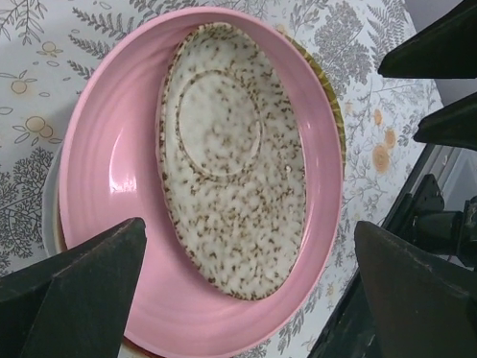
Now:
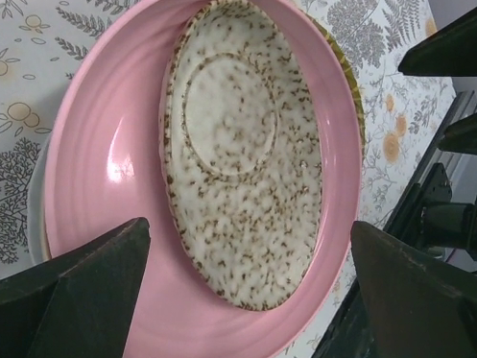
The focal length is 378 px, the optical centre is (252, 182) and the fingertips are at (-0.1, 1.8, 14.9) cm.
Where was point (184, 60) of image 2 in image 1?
[177, 76]
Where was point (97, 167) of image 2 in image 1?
[102, 168]
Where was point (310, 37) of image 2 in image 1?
[289, 56]
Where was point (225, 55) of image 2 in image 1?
[213, 71]
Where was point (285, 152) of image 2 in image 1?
[270, 157]
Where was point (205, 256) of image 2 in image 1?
[198, 247]
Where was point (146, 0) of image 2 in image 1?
[143, 26]
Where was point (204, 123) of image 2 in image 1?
[195, 129]
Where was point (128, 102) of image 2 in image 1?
[128, 112]
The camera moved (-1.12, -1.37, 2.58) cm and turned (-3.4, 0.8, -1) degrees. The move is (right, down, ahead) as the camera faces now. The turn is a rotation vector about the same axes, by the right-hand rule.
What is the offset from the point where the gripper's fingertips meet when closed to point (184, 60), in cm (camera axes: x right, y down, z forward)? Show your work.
Match in image 1: (177, 76)
Lens distortion: small
With the camera's turn undone = (177, 76) rotated by (3.4, -0.8, 1) degrees = (172, 50)
Disparity in x = 172 - 184 = -12 px
Pixels from centre = 172 - 252 = -80 px
Depth = (focal length × move right - pixels from centre × move ahead) / disparity = (378 × (-1.12) - (-80) × 2.58) / (-12) = (-423.36 - (-206.4)) / (-12) = -216.96 / (-12) = 18.1 cm
Right of the camera = (x - centre x) × depth / focal length = (184 - 252) × 18.1 / 378 = -3.3 cm
Down from the camera = (y - centre y) × depth / focal length = (60 - 182) × 18.1 / 378 = -5.8 cm
Offset = (right, down, depth) - fingertips = (-3.3, -5.8, 18.1) - (-0.1, 1.8, 14.9) = (-3.2, -7.6, 3.2) cm
If I closed now, would that point be between the fingertips? no
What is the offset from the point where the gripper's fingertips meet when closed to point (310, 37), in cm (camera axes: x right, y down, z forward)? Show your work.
Match in image 1: (289, 56)
Lens distortion: small
With the camera's turn undone = (289, 56) rotated by (3.4, -0.8, 1) degrees = (287, 31)
Disparity in x = 287 - 310 = -23 px
Pixels from centre = 287 - 252 = 35 px
Depth = (focal length × move right - pixels from centre × move ahead) / disparity = (378 × (-1.12) - 35 × 2.58) / (-23) = (-423.36 - 90.3) / (-23) = -513.66 / (-23) = 22.3 cm
Right of the camera = (x - centre x) × depth / focal length = (310 - 252) × 22.3 / 378 = 3.4 cm
Down from the camera = (y - centre y) × depth / focal length = (37 - 182) × 22.3 / 378 = -8.6 cm
Offset = (right, down, depth) - fingertips = (3.4, -8.6, 22.3) - (-0.1, 1.8, 14.9) = (3.5, -10.4, 7.4) cm
If I closed now, would that point be between the fingertips? no
